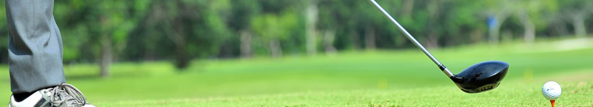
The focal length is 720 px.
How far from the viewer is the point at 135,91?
23331 mm

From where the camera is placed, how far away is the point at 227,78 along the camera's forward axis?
27315mm

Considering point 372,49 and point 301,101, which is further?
point 372,49

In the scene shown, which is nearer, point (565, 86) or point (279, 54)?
point (565, 86)

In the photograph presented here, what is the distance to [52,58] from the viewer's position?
377 centimetres

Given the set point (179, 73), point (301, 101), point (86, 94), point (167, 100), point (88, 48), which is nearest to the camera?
point (301, 101)

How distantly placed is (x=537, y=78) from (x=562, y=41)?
4147 cm

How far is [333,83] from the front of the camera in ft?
77.2

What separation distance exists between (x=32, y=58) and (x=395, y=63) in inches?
1361

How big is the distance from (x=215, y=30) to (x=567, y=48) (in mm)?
26816

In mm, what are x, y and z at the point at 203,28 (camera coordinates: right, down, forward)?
(-4887, -1296, 37632)

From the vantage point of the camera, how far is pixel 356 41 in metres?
78.6

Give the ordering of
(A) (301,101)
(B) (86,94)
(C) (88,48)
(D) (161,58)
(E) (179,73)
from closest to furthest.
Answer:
(A) (301,101), (B) (86,94), (E) (179,73), (C) (88,48), (D) (161,58)

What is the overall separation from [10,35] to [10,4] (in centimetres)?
16

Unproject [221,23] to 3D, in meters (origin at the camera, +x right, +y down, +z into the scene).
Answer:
(-4.23, -1.66, 40.11)

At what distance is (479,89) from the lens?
408 centimetres

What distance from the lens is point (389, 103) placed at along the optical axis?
5244 millimetres

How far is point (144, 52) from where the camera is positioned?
7386 centimetres

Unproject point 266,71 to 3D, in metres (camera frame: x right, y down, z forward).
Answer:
(-1.32, 0.81, 31.58)

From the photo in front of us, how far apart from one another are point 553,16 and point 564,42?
2276cm

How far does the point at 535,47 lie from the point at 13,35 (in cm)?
5294

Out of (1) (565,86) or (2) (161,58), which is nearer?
(1) (565,86)

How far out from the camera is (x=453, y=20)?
73511mm
